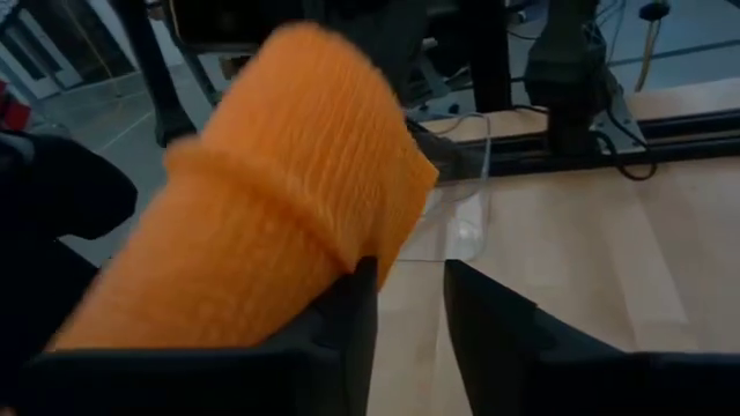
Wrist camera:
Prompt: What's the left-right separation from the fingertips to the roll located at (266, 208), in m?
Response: 0.032 left

